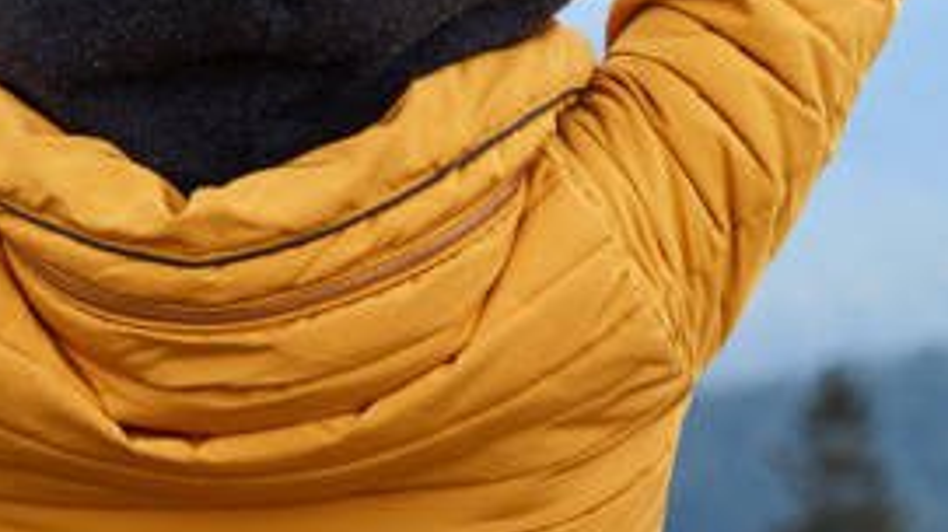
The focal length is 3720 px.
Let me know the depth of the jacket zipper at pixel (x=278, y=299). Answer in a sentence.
The photo places the jacket zipper at pixel (x=278, y=299) at a depth of 1.41 m.
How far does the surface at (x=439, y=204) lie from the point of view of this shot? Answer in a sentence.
Judging by eye, the surface at (x=439, y=204) is 1.41 m from the camera.
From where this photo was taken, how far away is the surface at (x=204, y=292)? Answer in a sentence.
Looking through the camera, the surface at (x=204, y=292) is about 1.40 m away.
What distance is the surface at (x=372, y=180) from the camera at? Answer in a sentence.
The estimated depth of the surface at (x=372, y=180) from the camera is 1.40 m.
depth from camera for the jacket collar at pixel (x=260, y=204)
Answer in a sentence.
Seen from the camera, the jacket collar at pixel (x=260, y=204) lies at a depth of 1.39 m.
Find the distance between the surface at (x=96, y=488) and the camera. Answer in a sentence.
The distance between the lens and the surface at (x=96, y=488) is 1.48 m.
